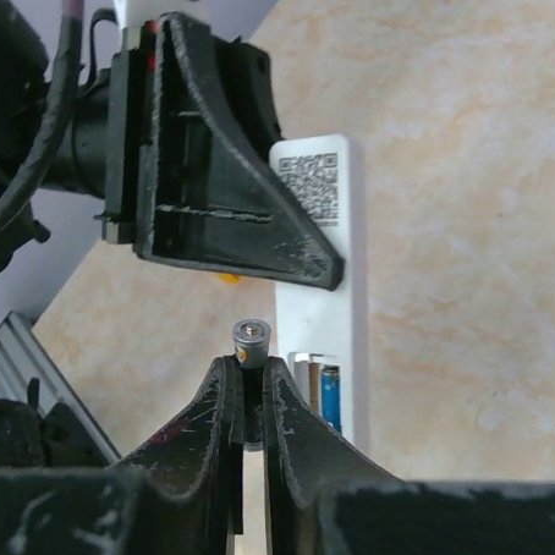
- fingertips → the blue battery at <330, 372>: 7.5cm
